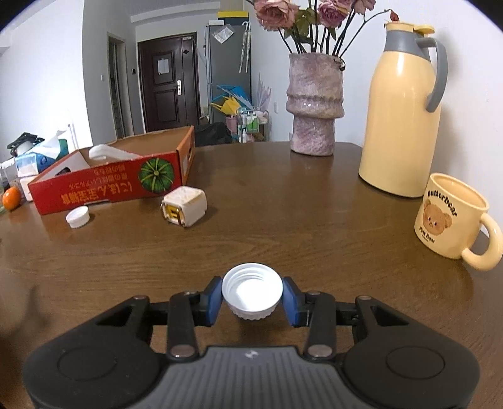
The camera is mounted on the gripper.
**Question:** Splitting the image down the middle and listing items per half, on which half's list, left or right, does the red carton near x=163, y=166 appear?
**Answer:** Left

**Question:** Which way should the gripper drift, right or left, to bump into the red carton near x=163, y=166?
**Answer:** Left

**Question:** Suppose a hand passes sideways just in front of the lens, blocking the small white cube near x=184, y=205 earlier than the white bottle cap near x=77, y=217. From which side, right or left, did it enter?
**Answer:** Right

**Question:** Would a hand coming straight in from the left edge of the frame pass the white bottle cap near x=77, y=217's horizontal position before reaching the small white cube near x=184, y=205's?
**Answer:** Yes

